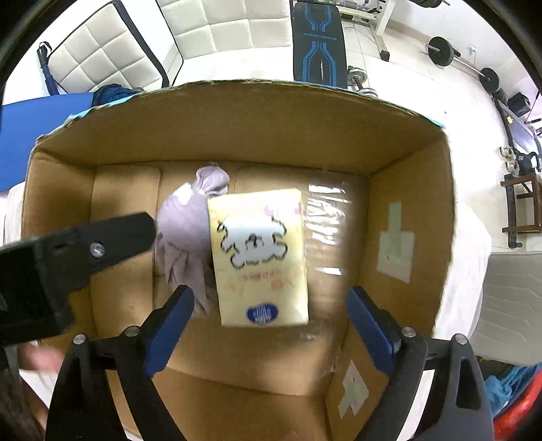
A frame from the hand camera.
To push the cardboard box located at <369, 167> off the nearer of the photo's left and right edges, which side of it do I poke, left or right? Left.
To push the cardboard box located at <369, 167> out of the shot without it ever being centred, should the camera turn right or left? Left.
